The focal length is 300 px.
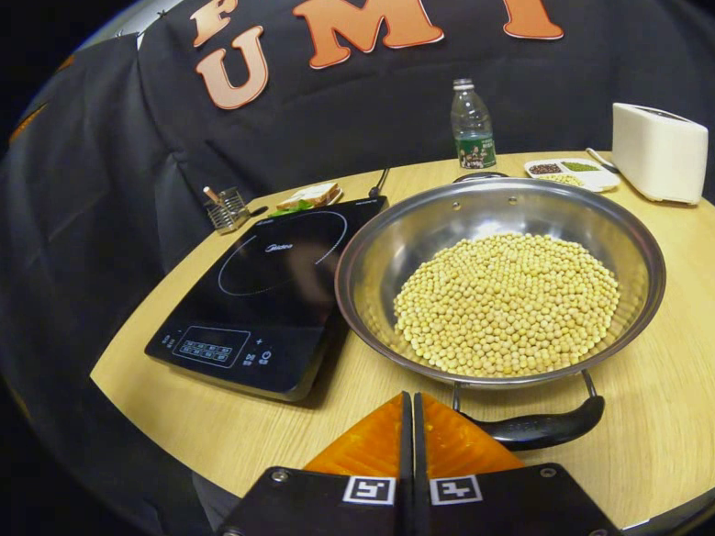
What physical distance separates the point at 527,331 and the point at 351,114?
727 millimetres

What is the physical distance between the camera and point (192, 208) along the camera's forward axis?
85.6cm

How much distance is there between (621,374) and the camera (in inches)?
5.20

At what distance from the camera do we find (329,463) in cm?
8.1

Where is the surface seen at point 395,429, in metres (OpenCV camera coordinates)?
(0.012, 0.074, 0.102)

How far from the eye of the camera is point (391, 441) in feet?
0.31

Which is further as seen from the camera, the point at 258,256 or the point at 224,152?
the point at 224,152

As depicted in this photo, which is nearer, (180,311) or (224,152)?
(180,311)

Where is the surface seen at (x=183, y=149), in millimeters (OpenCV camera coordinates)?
(-637, -462, 827)

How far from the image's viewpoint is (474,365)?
0.580ft

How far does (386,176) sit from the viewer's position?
26.82 inches

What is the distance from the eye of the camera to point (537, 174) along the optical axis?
43.7cm

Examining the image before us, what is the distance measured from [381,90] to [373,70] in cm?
6.9

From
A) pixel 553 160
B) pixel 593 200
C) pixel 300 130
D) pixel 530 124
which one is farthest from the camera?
pixel 300 130

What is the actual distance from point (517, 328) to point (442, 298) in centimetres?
6.9

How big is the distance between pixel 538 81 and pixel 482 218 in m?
0.60

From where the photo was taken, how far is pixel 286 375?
187 mm
